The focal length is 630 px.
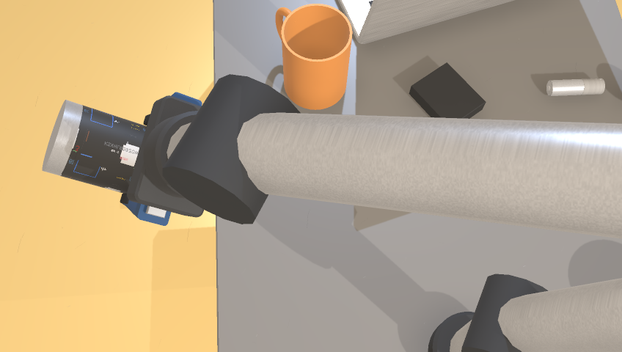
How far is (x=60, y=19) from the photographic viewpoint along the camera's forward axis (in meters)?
1.677

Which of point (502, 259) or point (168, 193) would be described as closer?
point (168, 193)

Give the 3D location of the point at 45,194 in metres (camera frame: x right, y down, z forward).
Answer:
(-0.623, 0.044, 1.470)

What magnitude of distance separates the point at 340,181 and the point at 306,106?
50.6 cm

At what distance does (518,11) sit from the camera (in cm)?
89.6

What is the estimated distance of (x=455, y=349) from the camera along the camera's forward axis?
2.106 feet

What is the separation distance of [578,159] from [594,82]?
63.3 centimetres

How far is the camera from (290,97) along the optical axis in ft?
2.717

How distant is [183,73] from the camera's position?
5.286 feet

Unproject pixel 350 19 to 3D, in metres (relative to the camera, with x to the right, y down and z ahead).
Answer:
(0.055, -0.218, 0.873)

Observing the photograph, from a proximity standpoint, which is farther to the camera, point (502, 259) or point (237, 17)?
point (237, 17)

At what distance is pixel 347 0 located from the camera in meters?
0.885

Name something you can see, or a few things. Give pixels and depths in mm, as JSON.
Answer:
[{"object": "box", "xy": [447, 94], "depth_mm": 812}, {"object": "battery", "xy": [575, 86], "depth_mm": 822}, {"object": "mug", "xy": [315, 42], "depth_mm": 825}]

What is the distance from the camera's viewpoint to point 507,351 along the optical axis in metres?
0.508

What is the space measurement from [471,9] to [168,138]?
0.580 m

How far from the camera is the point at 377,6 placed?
75.1 cm

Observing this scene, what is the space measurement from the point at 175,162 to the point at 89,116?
244 mm

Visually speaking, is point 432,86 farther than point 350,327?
Yes
